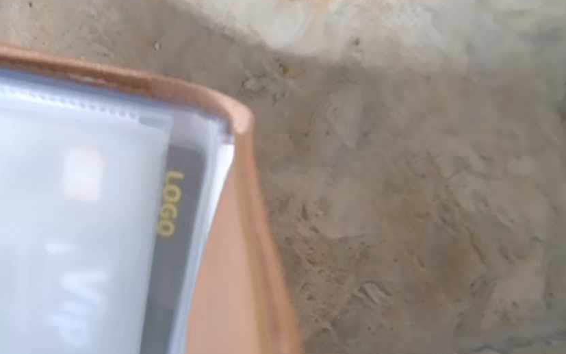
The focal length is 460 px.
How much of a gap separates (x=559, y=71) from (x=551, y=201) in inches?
0.97

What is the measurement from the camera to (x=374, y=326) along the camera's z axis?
12.1 centimetres

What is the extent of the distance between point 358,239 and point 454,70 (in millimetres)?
41

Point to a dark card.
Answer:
[179,268]

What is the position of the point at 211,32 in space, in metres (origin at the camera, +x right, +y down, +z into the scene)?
(-0.022, -0.037, 0.136)

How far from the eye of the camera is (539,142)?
0.114 m

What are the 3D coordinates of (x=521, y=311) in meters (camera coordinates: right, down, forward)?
(0.052, 0.029, 0.112)

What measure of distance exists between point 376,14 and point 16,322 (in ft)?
0.395

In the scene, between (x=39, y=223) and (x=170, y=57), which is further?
(x=170, y=57)

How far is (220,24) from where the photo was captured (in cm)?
13.5

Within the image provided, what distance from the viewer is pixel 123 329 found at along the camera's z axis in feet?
0.385

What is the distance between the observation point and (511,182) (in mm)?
114

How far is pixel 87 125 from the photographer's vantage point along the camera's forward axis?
0.341ft

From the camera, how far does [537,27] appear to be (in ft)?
0.377

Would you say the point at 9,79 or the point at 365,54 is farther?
the point at 365,54

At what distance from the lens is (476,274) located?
11.5cm

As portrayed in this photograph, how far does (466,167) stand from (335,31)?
4.4cm

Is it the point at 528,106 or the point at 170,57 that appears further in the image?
the point at 170,57
